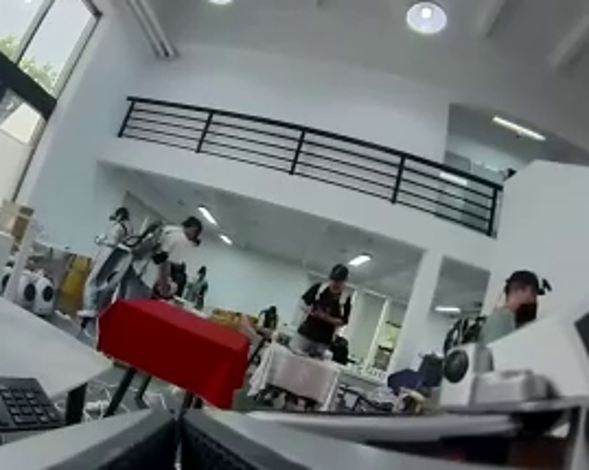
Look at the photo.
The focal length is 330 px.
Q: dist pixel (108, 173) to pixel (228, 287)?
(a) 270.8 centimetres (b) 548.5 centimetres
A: (a)
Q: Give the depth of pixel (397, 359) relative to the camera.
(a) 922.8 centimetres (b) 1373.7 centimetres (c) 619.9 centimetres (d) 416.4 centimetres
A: (d)
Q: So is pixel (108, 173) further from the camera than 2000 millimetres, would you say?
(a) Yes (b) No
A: (a)
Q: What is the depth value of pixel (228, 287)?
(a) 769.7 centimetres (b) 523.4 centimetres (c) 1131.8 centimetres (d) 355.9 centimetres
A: (b)
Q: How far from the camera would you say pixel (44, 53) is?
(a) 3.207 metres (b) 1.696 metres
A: (a)
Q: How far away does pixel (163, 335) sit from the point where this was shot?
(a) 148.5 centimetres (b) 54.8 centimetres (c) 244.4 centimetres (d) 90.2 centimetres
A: (a)
